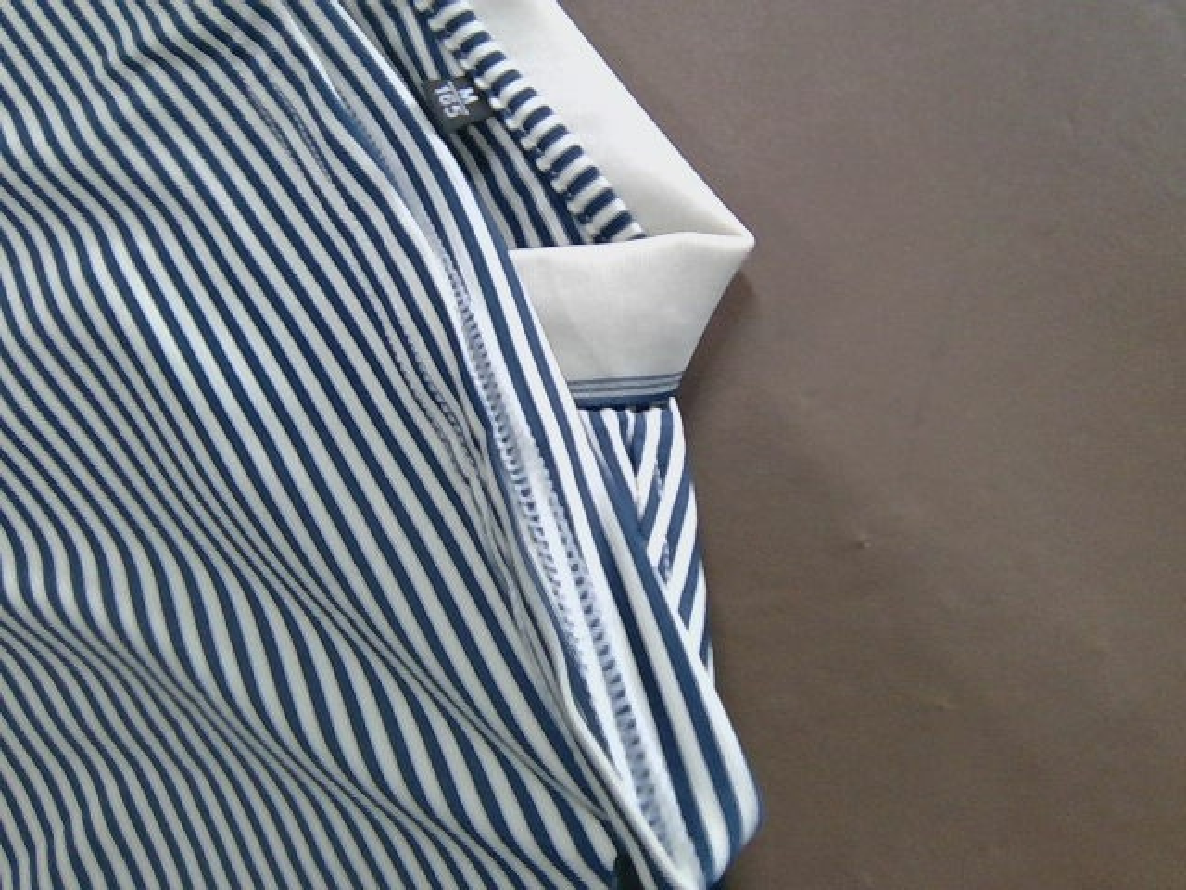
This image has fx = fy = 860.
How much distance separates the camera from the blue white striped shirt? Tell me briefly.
From the viewpoint of this photo, the blue white striped shirt is 205 mm away.

